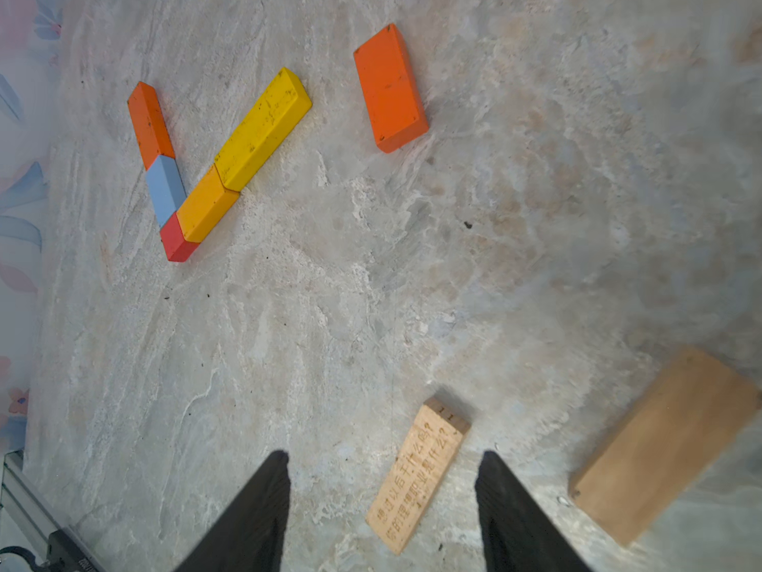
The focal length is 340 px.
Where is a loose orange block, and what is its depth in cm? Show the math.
Location: (391, 88)
Edges: (374, 36), (405, 144)
Apparent size = sqrt((405 - 374)^2 + (144 - 36)^2) = 112 px
Actual size ≈ 6.4 cm
Depth = focal length * actual size / apparent size = 340 * 6.4 / 112 = 19.4 cm
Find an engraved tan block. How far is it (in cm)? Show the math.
Location: (417, 478)
Edges: (382, 540), (450, 407)
Apparent size = sqrt((450 - 382)^2 + (540 - 407)^2) = 149 px
Actual size ≈ 7.9 cm
Depth = focal length * actual size / apparent size = 340 * 7.9 / 149 = 18.0 cm
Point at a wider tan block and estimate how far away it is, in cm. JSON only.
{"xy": [668, 442], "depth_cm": 13.2}
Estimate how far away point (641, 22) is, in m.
0.15
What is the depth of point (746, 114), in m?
0.13
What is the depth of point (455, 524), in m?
0.18
